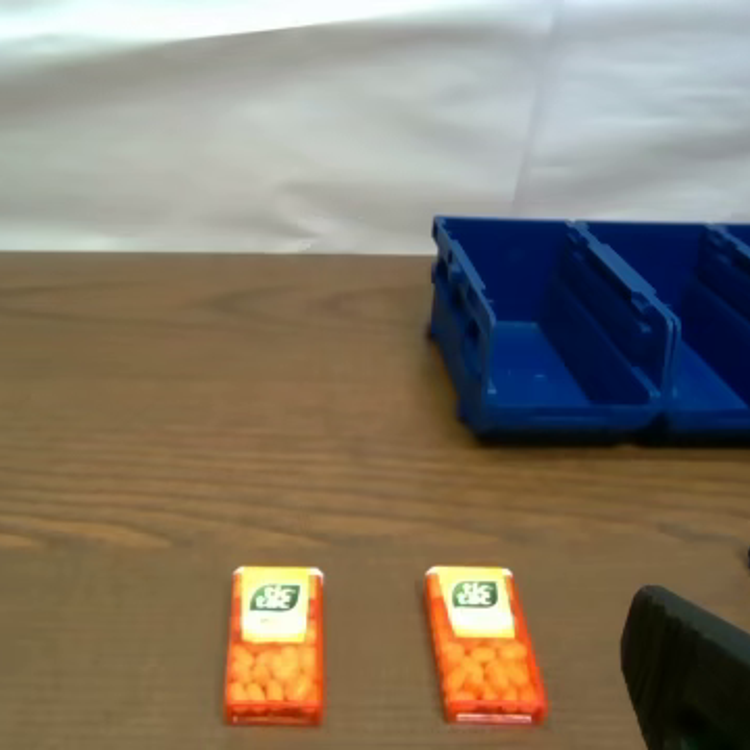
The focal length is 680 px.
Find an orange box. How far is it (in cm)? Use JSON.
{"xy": [278, 642], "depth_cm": 26.4}
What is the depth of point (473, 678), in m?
0.254
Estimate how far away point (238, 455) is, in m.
0.377
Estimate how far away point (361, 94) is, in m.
0.534
